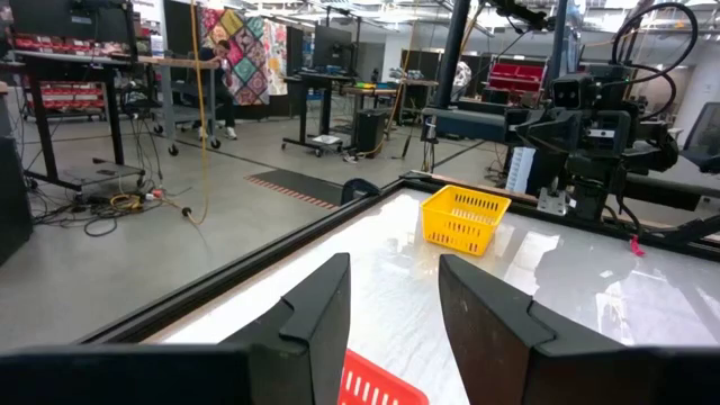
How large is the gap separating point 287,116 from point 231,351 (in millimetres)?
6153

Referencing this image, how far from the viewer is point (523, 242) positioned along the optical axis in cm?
58.8

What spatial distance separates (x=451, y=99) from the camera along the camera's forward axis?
4.058 ft

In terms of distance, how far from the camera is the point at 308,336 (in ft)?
0.198

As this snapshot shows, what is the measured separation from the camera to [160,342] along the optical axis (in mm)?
308

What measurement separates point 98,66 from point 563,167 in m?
3.122

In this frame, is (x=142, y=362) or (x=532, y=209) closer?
(x=142, y=362)

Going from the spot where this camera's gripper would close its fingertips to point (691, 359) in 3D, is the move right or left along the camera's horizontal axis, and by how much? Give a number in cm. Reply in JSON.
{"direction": "right", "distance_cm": 2.2}

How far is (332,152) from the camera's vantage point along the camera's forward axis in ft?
15.834

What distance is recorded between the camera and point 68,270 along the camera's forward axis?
1.822 m

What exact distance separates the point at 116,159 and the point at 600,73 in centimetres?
359.6

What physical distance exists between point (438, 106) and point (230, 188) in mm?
2456

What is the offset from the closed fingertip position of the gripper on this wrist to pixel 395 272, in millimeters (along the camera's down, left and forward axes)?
(64, -30, 349)

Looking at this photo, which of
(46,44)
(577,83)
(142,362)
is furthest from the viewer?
(46,44)

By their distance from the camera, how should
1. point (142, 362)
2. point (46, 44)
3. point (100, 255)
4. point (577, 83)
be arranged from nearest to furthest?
point (142, 362) → point (577, 83) → point (100, 255) → point (46, 44)

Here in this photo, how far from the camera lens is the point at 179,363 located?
3.5 cm

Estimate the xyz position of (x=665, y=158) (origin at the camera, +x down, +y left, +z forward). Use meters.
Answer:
(-0.100, -0.622, 0.742)

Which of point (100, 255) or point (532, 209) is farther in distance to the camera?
point (100, 255)

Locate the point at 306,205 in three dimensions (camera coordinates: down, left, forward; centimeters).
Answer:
(-0.9, 46.2, 297.0)

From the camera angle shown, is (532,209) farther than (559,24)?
No

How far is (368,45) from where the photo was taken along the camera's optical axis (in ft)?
17.116

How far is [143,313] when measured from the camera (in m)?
0.323

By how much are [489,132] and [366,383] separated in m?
0.938

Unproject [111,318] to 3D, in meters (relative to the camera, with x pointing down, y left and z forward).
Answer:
(0.476, 1.064, 1.525)

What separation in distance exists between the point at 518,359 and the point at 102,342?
337 millimetres

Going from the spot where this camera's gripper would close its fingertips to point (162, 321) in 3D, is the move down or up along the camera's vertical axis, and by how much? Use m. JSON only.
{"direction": "down", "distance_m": 0.085}

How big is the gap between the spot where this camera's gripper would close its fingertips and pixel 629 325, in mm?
415
